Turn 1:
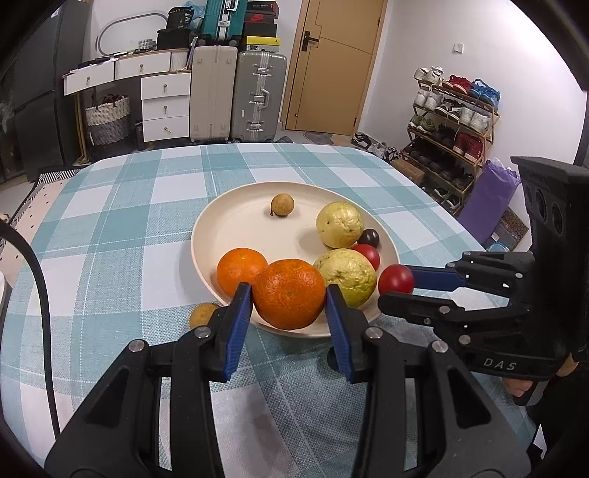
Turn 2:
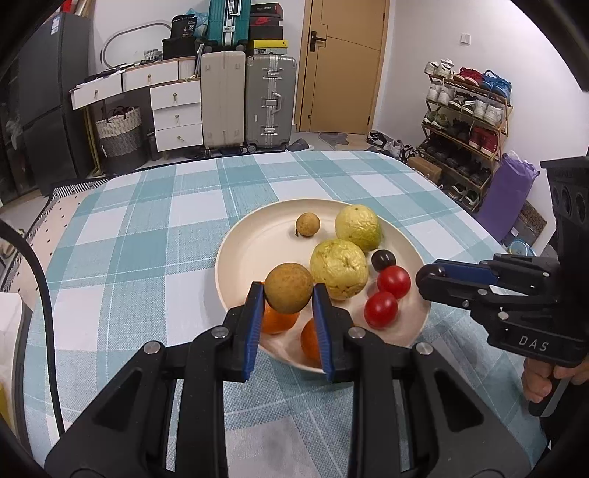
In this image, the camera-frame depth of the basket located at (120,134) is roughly 1234 millimetres.
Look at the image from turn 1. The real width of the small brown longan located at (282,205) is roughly 30 millimetres.
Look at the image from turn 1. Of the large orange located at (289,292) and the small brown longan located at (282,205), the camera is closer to the large orange.
